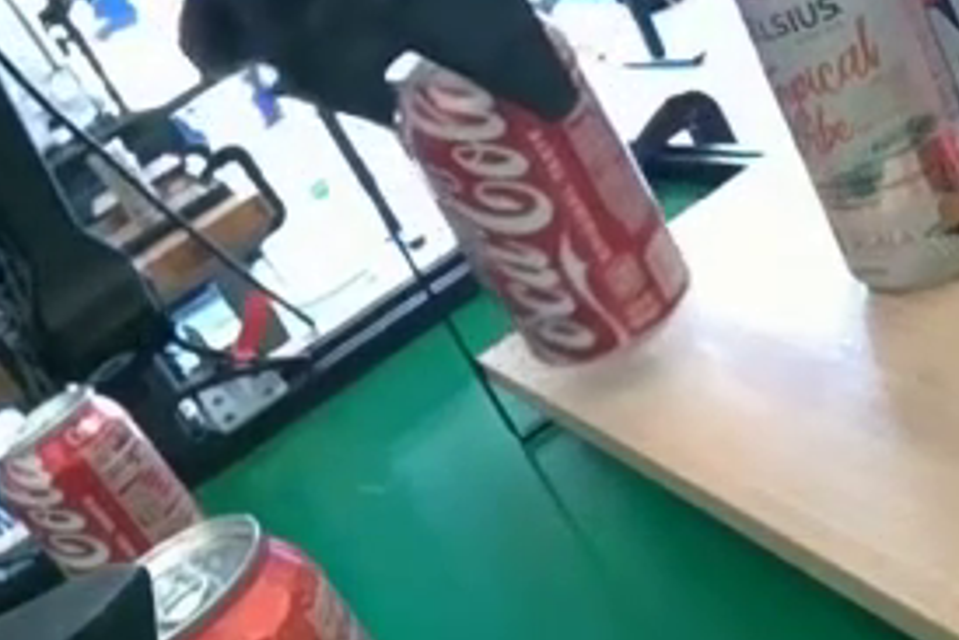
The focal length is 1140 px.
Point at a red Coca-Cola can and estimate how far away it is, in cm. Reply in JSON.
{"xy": [540, 180], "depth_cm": 36.7}
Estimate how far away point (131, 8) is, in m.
3.013
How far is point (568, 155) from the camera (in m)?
0.366
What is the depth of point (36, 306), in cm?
62.7
